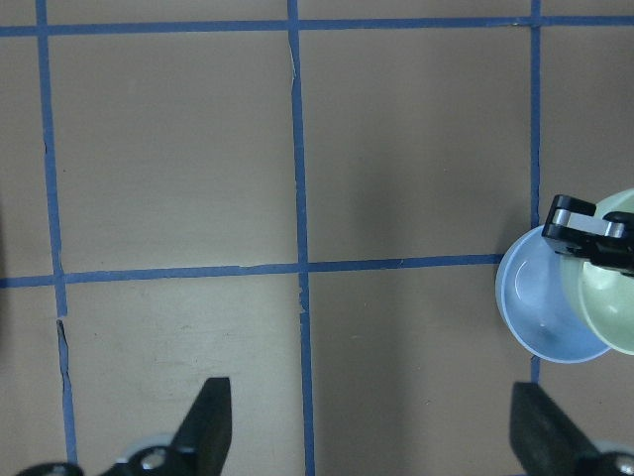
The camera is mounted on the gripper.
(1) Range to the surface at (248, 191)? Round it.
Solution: Close to 46 cm.
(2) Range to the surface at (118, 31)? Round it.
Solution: Close to 45 cm.
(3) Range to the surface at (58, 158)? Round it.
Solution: Close to 45 cm.
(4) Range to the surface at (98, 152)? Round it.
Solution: Close to 45 cm.
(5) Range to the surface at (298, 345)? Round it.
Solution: Close to 48 cm.
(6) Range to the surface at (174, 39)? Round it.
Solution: Close to 45 cm.
